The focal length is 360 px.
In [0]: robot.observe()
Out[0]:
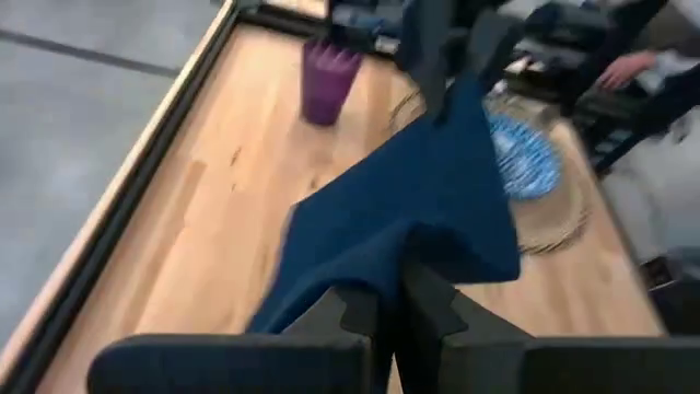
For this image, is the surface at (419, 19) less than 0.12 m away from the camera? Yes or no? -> No
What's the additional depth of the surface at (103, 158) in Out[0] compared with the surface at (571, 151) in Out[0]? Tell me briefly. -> About 0.719 m.
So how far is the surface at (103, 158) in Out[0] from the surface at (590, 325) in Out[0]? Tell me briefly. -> Around 1.677 m, point to point.
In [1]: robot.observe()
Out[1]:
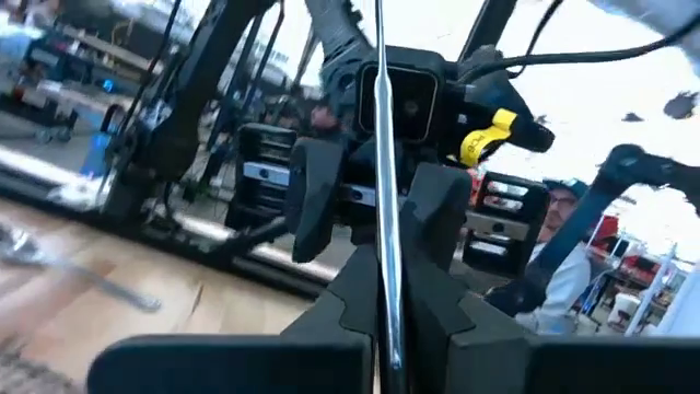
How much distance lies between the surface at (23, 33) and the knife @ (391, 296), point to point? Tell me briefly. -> 4.250 m or so.
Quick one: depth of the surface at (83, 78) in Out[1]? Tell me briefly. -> Estimated at 3.175 m.
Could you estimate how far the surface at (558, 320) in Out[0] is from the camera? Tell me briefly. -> 0.471 m.
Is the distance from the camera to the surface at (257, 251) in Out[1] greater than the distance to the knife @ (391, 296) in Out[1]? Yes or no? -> Yes
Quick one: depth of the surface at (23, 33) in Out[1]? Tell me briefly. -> Roughly 2.963 m.
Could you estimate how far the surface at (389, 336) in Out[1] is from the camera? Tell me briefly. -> Approximately 0.075 m.
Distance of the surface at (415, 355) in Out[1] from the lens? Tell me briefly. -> Around 0.075 m.
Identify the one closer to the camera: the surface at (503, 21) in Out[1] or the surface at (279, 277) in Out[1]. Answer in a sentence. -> That's the surface at (503, 21) in Out[1].
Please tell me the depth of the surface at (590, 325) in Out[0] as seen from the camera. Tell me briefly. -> 0.475 m or so.
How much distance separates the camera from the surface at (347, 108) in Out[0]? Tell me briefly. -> About 0.635 m.
